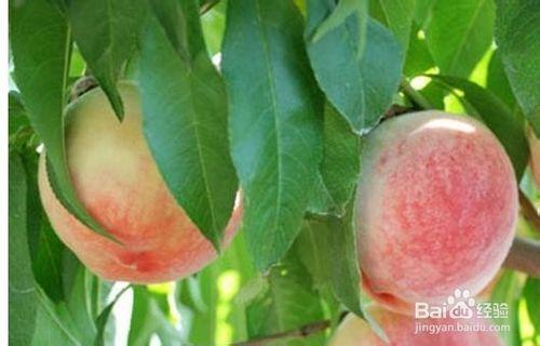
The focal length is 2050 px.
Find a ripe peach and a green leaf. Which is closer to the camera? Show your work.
Ripe peach: at (124, 198), depth ≈ 69.6 cm
Green leaf: at (42, 236), depth ≈ 78.2 cm
Compare the depths: 69.6 < 78.2
Closer: ripe peach
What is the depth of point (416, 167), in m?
0.723
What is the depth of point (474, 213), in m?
0.717
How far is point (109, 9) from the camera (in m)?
0.657
